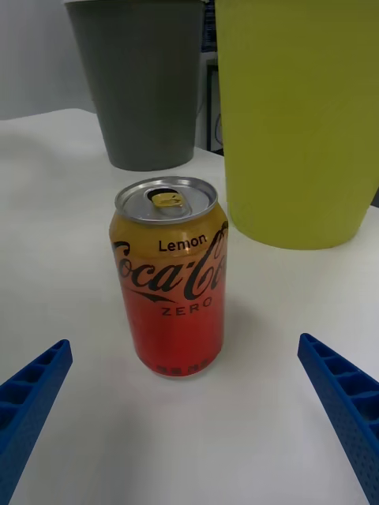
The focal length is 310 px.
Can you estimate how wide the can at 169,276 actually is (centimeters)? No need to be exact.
6
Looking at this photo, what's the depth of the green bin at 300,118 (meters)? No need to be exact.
0.25
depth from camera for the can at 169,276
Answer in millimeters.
160
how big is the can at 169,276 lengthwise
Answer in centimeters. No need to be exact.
13
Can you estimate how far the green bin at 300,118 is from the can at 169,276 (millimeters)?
184
